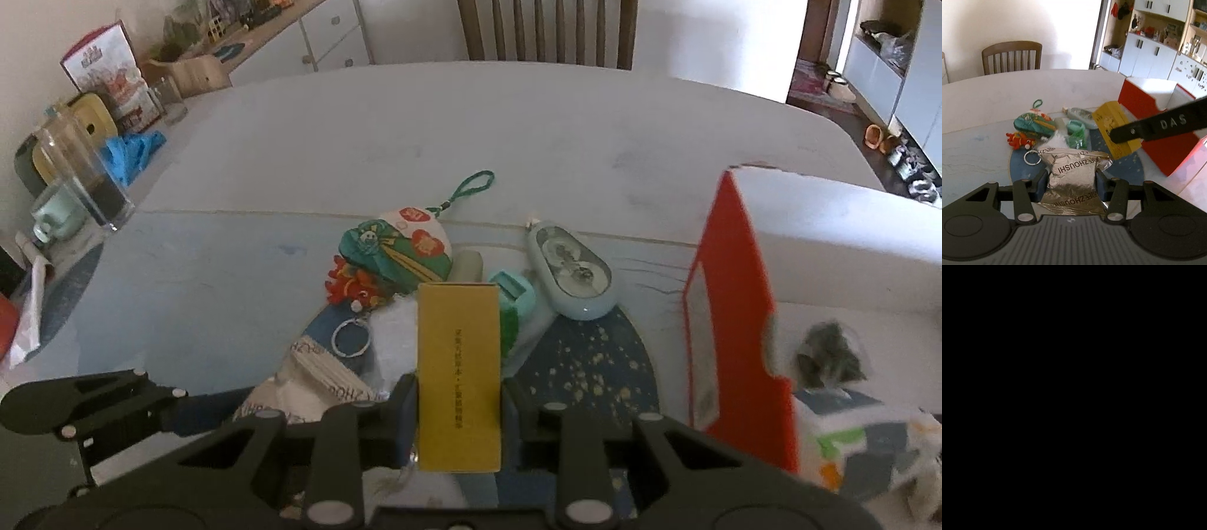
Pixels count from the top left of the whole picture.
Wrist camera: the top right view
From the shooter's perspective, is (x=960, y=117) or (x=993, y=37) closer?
(x=960, y=117)

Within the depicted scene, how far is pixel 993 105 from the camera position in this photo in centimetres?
34.9

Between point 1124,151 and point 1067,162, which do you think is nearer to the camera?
point 1067,162

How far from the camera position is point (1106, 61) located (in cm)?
283.3

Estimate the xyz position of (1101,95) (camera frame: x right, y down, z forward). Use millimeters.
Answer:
(87, -118, 469)

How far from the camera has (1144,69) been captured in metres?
2.088

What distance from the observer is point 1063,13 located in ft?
3.114

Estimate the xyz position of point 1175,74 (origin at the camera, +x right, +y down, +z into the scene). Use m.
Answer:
(1.372, -0.786, 1.633)

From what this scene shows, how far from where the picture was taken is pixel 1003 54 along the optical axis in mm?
941

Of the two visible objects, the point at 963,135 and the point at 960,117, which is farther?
the point at 960,117

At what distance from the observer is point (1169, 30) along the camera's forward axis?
1679mm

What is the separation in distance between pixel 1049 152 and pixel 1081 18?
1.331 meters

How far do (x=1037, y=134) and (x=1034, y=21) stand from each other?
1096 millimetres

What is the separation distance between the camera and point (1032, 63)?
1082mm

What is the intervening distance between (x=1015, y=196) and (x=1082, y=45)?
1427 millimetres

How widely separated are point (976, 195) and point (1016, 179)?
0.152 m

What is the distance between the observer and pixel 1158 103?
0.456m

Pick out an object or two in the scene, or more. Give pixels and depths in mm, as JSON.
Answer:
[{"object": "round blue mat", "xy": [1129, 165], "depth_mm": 274}, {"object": "shiny silver foil packet", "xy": [1074, 175], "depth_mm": 137}, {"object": "yellow box", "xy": [1108, 117], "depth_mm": 190}]
